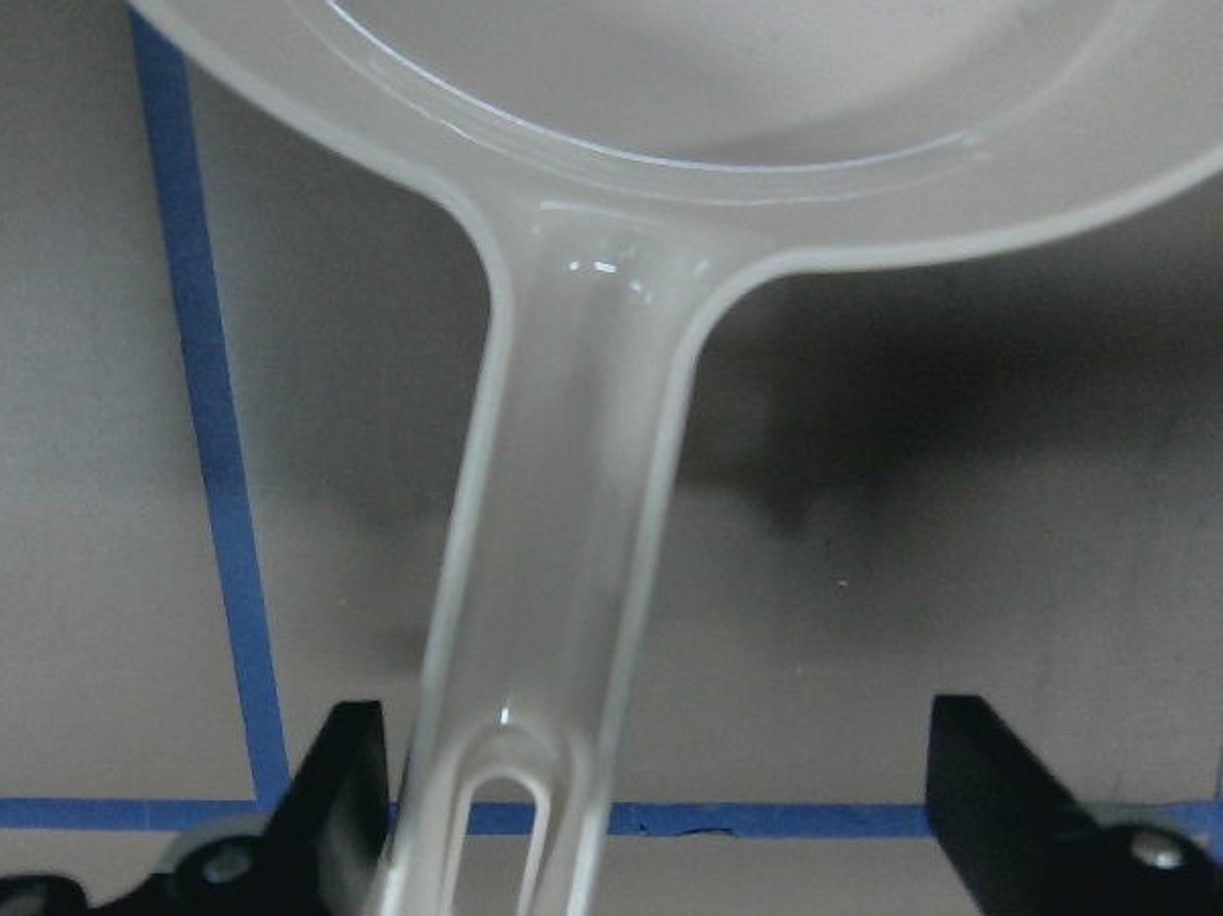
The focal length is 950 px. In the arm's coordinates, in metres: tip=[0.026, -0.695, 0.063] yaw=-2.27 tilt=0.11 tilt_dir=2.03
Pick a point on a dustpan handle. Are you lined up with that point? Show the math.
Dustpan handle: pixel (535, 612)
Where the gripper would land: (657, 573)
Offset right in the image ≈ -0.022 m
Offset up in the image ≈ 0.013 m (measured in the arm's xy plane; from this camera angle, the point appears below the landing spot)
Image right, in the arm's axes = (cos(yaw), sin(yaw)) = (cos(-2.27), sin(-2.27)) = (-0.644, -0.765)
Image up, in the arm's axes = (-sin(yaw), cos(yaw)) = (0.765, -0.644)
Move = offset right × image right + offset up × image up = -0.022 × (-0.644, -0.765) + 0.013 × (0.765, -0.644) = (0.024, 0.008) m
Goal = tip + move = (0.026, -0.695) + (0.024, 0.008) = (0.050, -0.687) m
Length of the move = √(0.024² + 0.008²) = 0.025 m
Lined up (within 0.02 m)? 0.025 ≥ 0.02, so no
